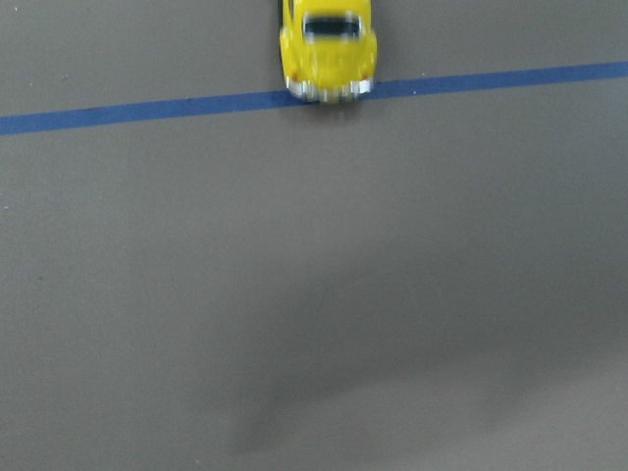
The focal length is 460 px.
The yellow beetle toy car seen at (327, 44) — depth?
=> 20.7 centimeters.
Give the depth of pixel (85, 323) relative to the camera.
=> 18.6 centimeters.
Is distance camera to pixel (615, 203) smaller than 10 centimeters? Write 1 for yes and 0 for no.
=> 0
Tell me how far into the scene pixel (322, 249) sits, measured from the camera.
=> 20.4 centimeters.
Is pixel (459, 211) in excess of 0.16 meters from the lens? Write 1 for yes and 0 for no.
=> 1
